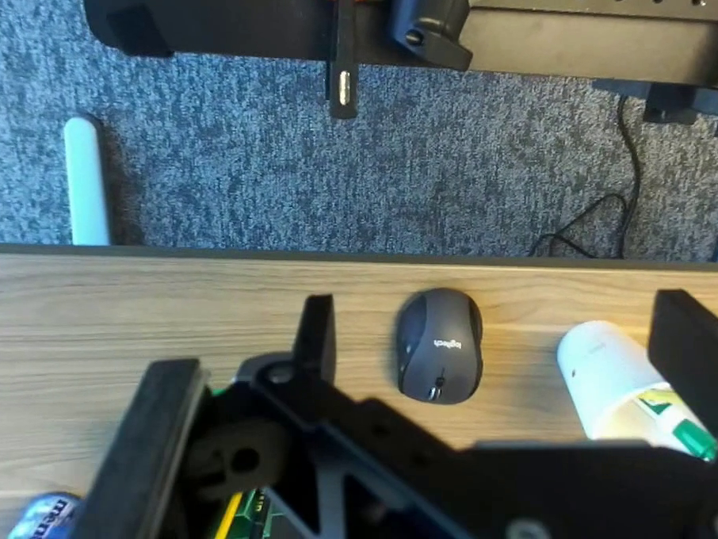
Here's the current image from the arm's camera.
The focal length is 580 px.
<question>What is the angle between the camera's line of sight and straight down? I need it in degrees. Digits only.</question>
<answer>24</answer>
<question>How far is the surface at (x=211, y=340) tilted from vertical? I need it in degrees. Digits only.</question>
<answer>90</answer>
